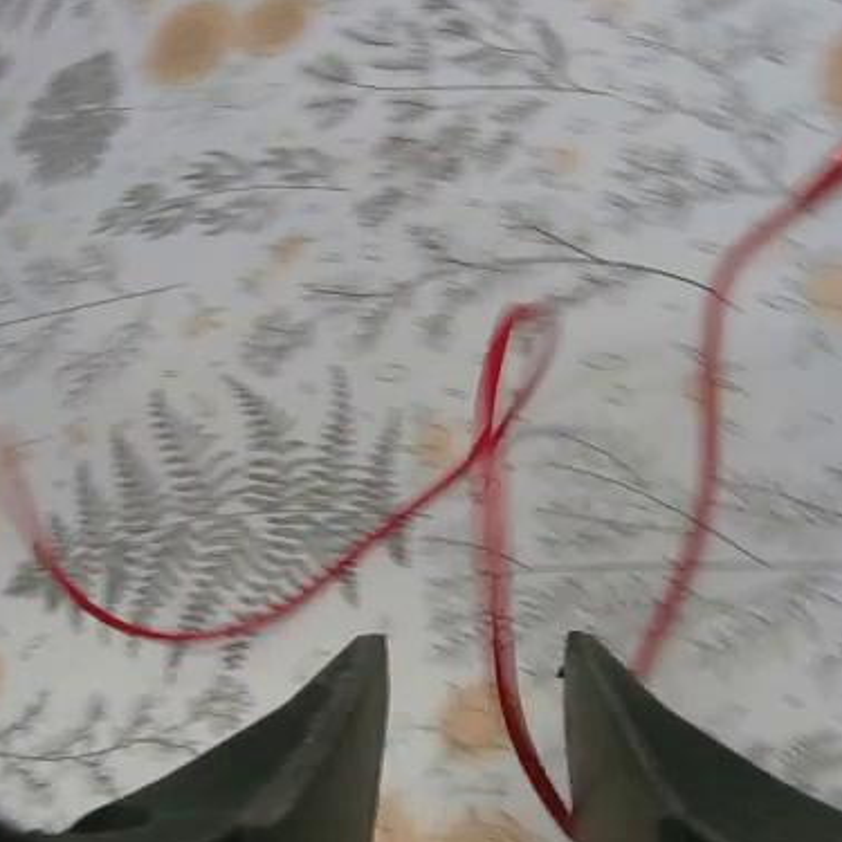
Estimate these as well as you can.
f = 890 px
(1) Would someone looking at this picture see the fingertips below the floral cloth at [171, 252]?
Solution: yes
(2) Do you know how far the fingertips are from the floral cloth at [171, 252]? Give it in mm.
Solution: approx. 240 mm
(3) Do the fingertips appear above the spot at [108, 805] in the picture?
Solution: yes
